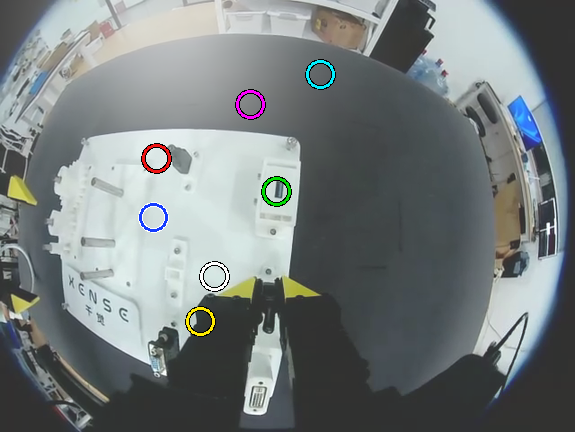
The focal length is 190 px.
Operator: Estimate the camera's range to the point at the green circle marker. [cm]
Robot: 13.0 cm
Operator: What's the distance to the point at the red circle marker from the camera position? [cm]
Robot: 15.2 cm
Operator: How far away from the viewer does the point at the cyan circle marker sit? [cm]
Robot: 19.1 cm
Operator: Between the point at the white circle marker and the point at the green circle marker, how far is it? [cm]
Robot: 8.1 cm
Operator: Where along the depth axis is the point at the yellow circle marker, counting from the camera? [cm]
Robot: 6.9 cm
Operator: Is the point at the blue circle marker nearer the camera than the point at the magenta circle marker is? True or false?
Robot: true
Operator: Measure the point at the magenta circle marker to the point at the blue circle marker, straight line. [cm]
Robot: 14.6 cm
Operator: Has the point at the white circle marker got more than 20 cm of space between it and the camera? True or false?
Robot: false
